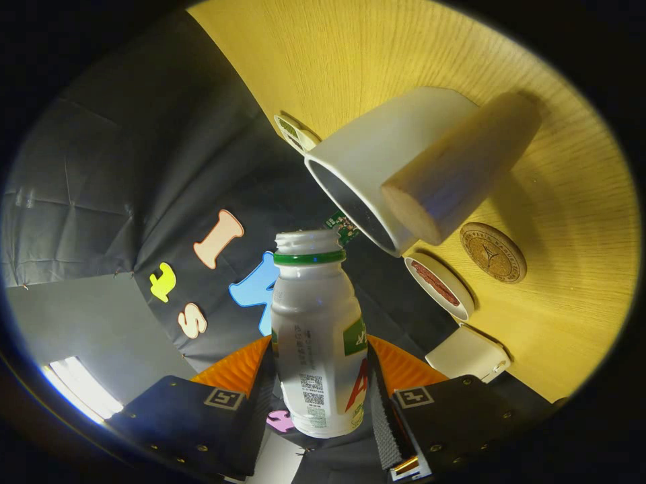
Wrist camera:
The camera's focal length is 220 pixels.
Prompt: Of the point at (410, 290) and the point at (292, 306), which lies nearer to the camera?
Response: point at (292, 306)

Prompt: Quick check: how far is the point at (369, 253) from the bottle at (317, 336)? Report lengths in millimeters. Leave out the unit.
Response: 660

Prompt: What's the depth of the bottle at (317, 336) in this frame? Report lengths in millimeters. Leave out the unit.
Response: 94

Prompt: Hey, which is nearer the camera, the point at (212, 335) or the point at (406, 292)?
Response: point at (406, 292)

Prompt: Find the distance between the point at (212, 335) and the point at (292, 306). Report lengths in millimeters. Leave out the unit.
Response: 976

Prompt: Camera-to-point at (420, 327) range? Report lengths in millimeters. Leave out the unit.
Response: 686

